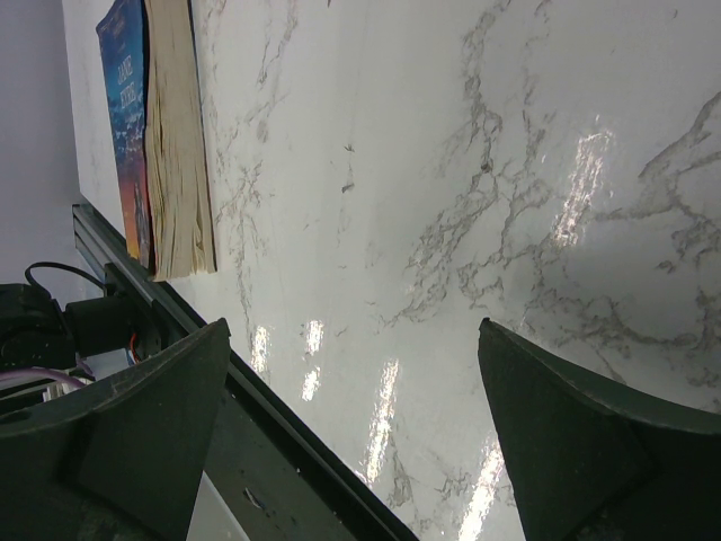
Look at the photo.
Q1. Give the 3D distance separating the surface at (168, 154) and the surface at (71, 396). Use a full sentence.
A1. From the surface at (168, 154) to the surface at (71, 396) it is 25.8 cm.

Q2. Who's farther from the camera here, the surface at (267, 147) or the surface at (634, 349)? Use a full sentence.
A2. Comparing how far the surface at (267, 147) and the surface at (634, 349) are from the camera, the farther is the surface at (267, 147).

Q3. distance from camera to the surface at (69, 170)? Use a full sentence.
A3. In camera coordinates, the surface at (69, 170) has a depth of 68.5 cm.

